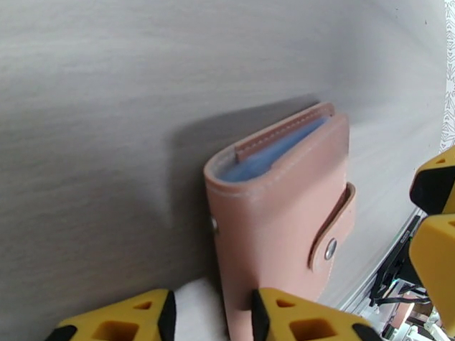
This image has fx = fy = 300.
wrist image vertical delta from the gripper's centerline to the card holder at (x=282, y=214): 1.2 inches up
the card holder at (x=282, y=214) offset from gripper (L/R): 0.8 inches to the right
